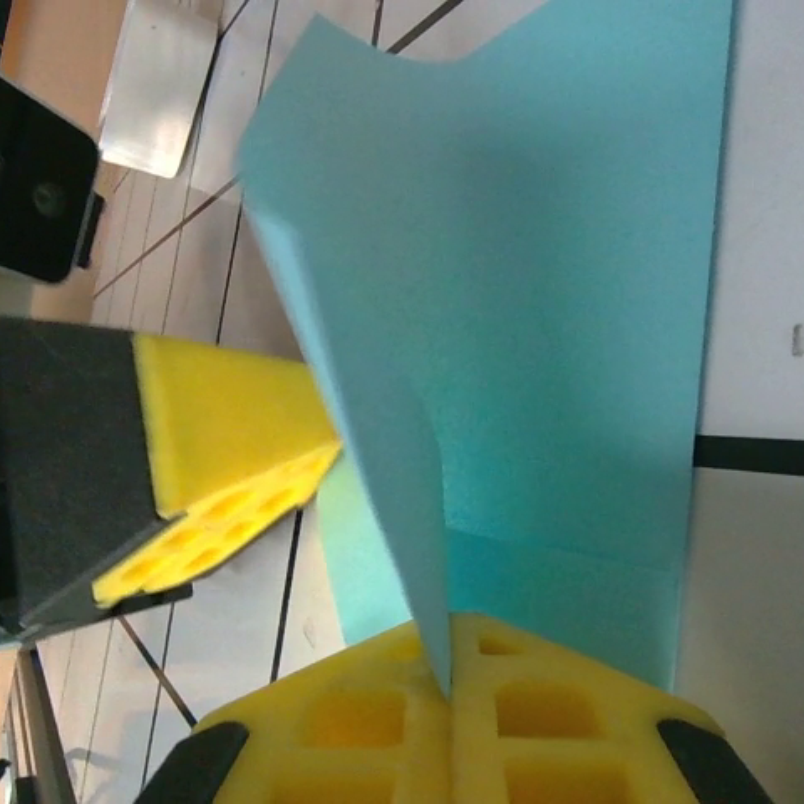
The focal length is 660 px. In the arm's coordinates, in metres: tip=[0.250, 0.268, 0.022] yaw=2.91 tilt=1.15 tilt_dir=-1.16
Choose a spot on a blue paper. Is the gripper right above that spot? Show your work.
Blue paper: pixel (484, 225)
Where the gripper would land: (525, 652)
Error right in the image: about 0.005 m (measured parallel to the ground, though from here the point appears left of the landing spot)
Error up in the image: about 0.072 m
Image right, in the arm's axes = (cos(yaw), sin(yaw)) = (cos(2.91), sin(2.91)) = (-0.973, 0.230)
Image up, in the arm's axes = (-sin(yaw), cos(yaw)) = (-0.230, -0.973)
Move = error right * image right + error up * image up = 0.005 * (-0.973, 0.230) + 0.072 * (-0.230, -0.973) = (-0.021, -0.069) m
Goal = tip + move = (0.250, 0.268) + (-0.021, -0.069) = (0.229, 0.199) m
Distance to move = sqrt((-0.021)^2 + (-0.069)^2) = 0.072 m
Lined up (within 0.02 m)? 0.072 >= 0.02, so no
